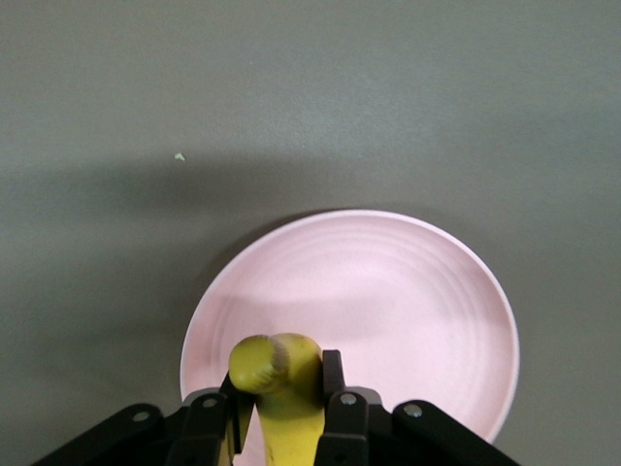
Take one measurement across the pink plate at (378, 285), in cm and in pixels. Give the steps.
Actual span ≈ 18.3 cm
Edges: (205, 293), (517, 338)
Span in pixels = √((517 − 205)² + (338 − 293)²) = 315 px
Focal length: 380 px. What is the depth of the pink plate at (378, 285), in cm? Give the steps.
Depth = focal length × actual span ÷ span in pixels = 380 × 18.3 ÷ 315 = 22.1 cm
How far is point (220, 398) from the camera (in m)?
0.12
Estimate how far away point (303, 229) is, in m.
0.21
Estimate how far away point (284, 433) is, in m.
0.13
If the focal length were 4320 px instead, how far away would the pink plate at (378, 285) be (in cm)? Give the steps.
Depth = focal length × actual span ÷ span in pixels = 4320 × 18.3 ÷ 315 = 251.0 cm
